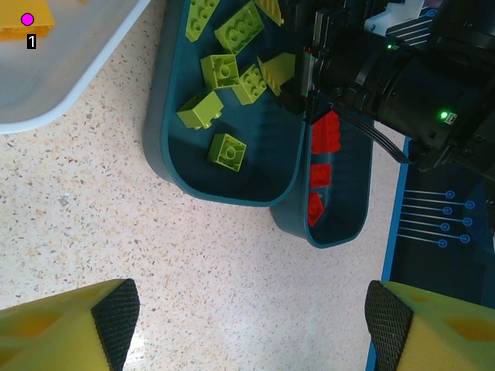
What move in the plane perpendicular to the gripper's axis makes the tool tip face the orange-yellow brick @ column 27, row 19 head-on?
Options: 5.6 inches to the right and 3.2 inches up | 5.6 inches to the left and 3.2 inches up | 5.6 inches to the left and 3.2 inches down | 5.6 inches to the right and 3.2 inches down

5.6 inches to the left and 3.2 inches up

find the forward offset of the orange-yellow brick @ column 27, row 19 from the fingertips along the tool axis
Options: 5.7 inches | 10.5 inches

5.7 inches

